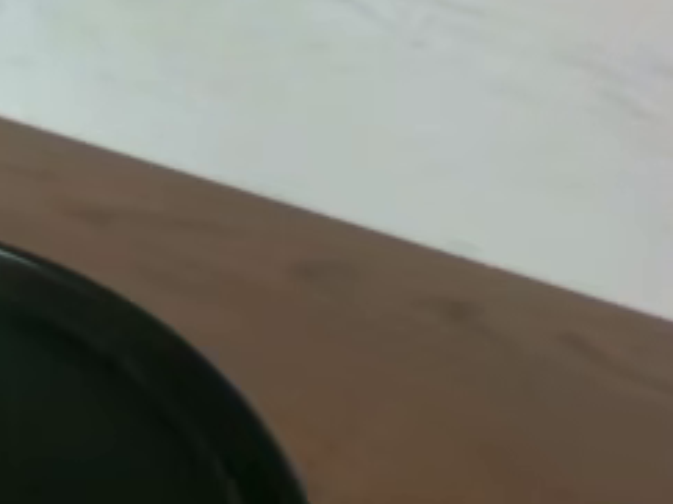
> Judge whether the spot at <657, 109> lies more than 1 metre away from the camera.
No.
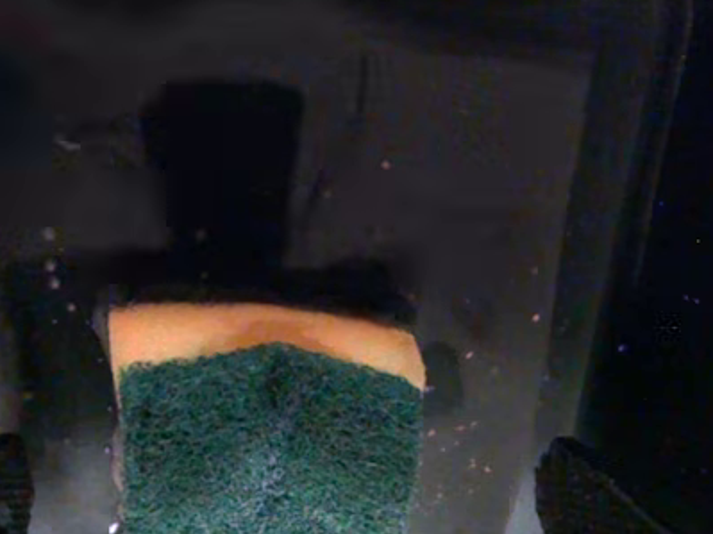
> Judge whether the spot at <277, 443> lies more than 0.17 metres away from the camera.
No.
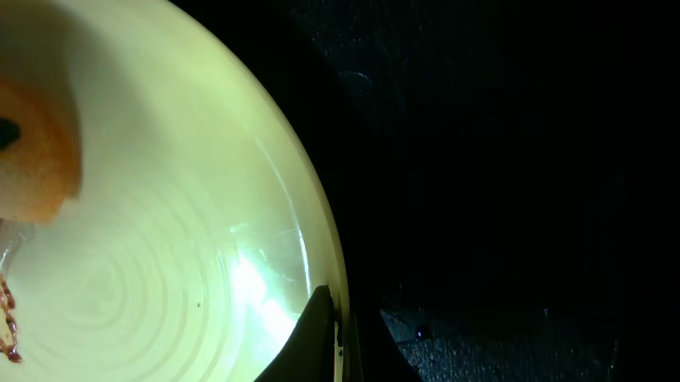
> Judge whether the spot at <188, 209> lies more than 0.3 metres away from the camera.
No.
